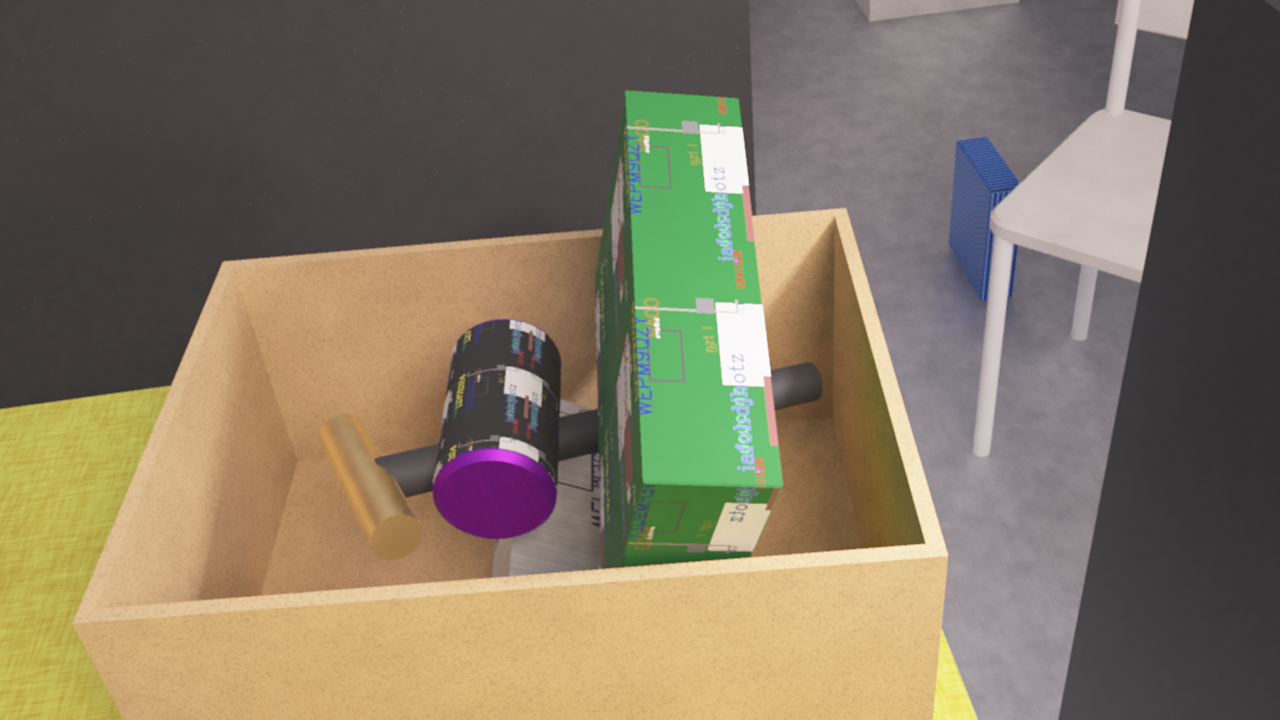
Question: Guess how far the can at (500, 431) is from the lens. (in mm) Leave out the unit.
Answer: 673

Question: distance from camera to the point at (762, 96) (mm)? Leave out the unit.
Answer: 3240

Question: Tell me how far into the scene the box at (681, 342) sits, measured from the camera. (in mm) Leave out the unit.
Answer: 576

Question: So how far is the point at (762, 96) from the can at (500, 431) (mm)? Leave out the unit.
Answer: 2688

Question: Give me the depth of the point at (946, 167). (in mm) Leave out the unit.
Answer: 2891

